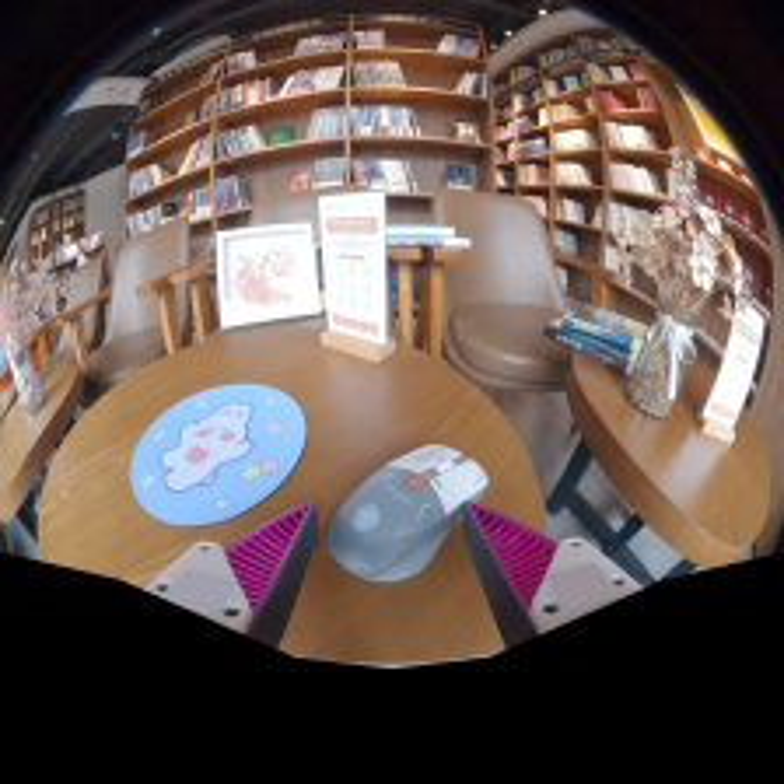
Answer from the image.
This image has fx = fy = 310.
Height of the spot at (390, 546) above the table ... 2.4 cm
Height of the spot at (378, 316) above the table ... 5.5 cm
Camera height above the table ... 19.4 cm
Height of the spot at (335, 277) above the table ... 10.0 cm
